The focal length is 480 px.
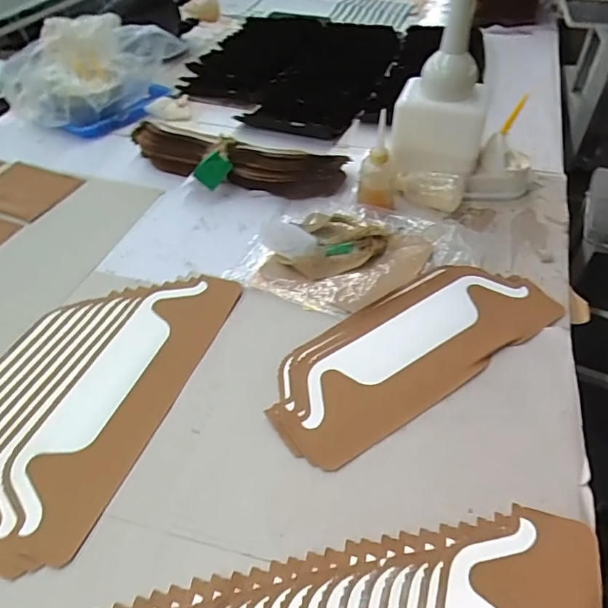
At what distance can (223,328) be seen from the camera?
69.2 cm

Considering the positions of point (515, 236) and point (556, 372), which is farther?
point (515, 236)

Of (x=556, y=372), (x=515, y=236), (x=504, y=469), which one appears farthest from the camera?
(x=515, y=236)

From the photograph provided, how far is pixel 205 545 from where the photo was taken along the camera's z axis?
1.570 ft

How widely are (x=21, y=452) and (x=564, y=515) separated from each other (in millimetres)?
587

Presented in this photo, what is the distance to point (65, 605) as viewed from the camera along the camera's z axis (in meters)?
0.45

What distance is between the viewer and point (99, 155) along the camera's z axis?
1148 mm

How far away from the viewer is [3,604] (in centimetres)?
44.9

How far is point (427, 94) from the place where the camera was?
32.68 inches

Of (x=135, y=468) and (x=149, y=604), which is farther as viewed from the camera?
(x=135, y=468)

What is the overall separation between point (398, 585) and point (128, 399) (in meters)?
0.38

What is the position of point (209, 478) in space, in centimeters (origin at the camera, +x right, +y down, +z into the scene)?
(-10.5, 19.3, 52.8)

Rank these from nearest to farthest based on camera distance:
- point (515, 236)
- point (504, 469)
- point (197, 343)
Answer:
1. point (504, 469)
2. point (197, 343)
3. point (515, 236)

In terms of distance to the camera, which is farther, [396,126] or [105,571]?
[396,126]

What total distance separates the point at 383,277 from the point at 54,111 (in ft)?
2.93

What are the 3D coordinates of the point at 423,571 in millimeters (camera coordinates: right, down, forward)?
(111, 248, 444)

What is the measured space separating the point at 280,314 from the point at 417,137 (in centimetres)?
42.0

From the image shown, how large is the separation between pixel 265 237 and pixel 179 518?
42.6 cm

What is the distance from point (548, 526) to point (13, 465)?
0.57 meters

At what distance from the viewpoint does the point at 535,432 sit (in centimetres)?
54.5

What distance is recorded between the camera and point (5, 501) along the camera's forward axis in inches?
20.28

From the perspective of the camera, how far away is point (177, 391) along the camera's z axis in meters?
0.63

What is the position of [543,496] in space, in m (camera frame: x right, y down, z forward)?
(0.244, 0.196, 0.488)
